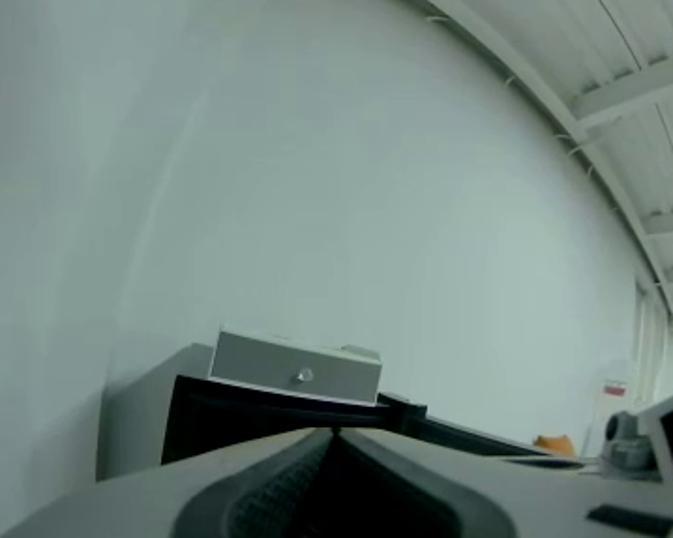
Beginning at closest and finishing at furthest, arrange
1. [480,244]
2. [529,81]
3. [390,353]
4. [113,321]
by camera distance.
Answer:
[113,321], [390,353], [480,244], [529,81]

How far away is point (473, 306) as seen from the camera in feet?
3.36

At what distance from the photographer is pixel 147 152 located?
587mm

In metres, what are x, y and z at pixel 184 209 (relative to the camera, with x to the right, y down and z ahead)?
(-0.370, -0.150, 0.636)

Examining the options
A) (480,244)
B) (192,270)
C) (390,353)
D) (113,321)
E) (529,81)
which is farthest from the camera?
(529,81)

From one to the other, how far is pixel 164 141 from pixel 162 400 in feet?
2.05

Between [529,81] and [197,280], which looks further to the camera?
[529,81]

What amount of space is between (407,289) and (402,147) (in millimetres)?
506

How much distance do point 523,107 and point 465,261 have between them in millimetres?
1229

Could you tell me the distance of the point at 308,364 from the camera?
1.188 ft

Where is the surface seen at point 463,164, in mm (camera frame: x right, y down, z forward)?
(531, -441, 1098)

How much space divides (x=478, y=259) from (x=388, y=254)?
1.456 ft

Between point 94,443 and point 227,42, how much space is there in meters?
1.15

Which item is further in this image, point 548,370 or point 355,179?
point 548,370

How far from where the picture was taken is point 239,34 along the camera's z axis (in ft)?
2.43

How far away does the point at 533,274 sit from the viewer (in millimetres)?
1236

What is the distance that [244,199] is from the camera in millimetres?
706

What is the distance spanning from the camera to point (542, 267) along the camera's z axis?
1.28 metres

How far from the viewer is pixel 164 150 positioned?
610 millimetres

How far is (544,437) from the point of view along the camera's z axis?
3.938 ft

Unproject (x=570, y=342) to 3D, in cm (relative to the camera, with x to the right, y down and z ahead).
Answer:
(138.6, 41.5, 136.9)

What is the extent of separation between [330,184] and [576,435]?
2.20 metres
